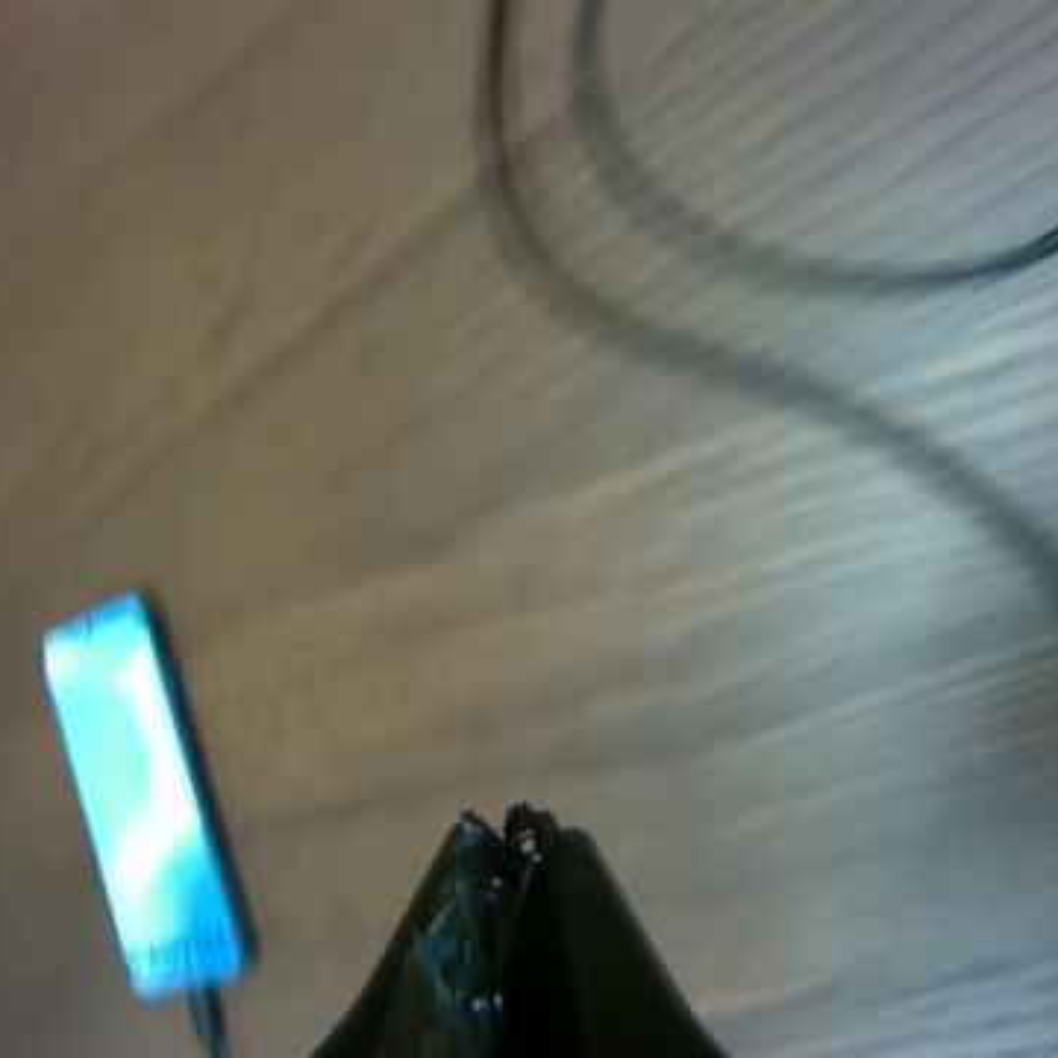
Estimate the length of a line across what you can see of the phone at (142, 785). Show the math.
Physical size ≈ 16.6 cm
Edge pixels: (94, 610), (199, 990)
Size in pixels = √((199 - 94)² + (990 - 610)²) = 394 px
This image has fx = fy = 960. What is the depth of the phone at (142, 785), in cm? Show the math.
Distance from the camera = focal length · physical size / size in pixels = 960 · 16.6 / 394 = 40.4 cm
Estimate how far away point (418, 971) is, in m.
0.063
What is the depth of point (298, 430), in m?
0.366
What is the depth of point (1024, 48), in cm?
24.7
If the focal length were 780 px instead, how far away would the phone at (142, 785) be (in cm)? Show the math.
Distance from the camera = focal length · physical size / size in pixels = 780 · 16.6 / 394 = 32.9 cm
